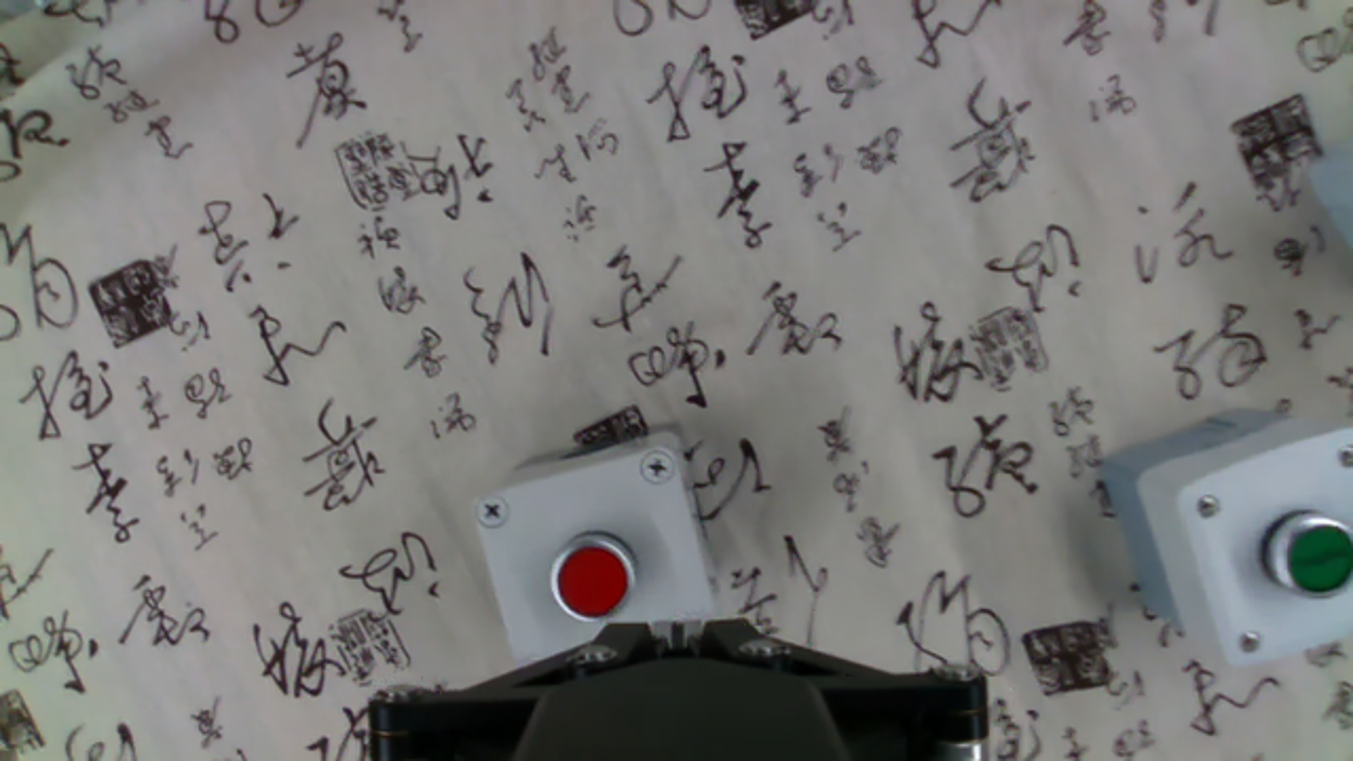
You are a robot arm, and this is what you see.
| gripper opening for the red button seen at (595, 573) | 2.4 cm |
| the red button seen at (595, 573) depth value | 31.4 cm |
